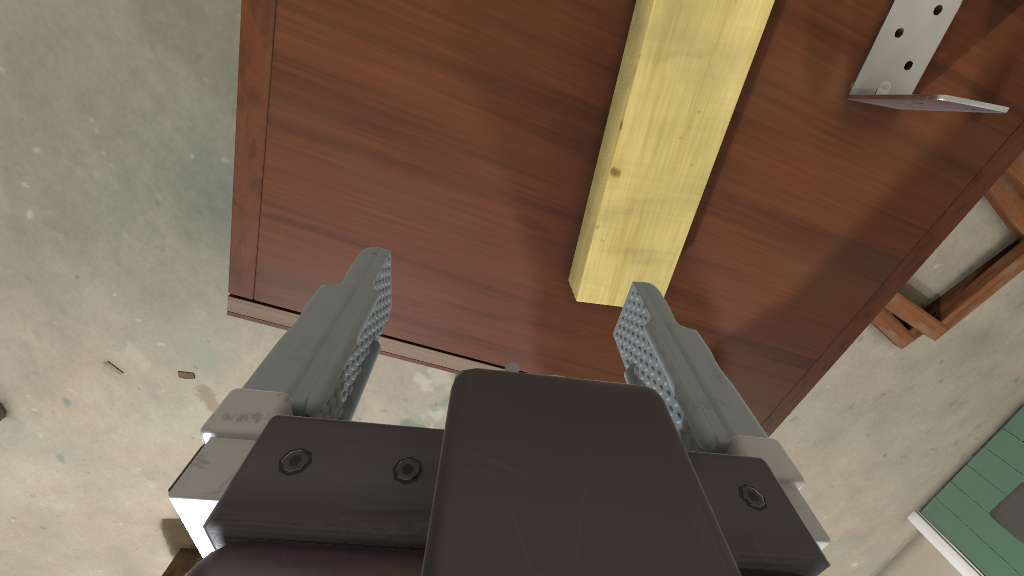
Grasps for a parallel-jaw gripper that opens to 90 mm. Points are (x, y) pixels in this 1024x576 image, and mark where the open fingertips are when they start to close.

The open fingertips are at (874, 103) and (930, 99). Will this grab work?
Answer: No

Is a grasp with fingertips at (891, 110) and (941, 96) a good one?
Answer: No

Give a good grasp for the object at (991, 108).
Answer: [[901, 127], [931, 77]]

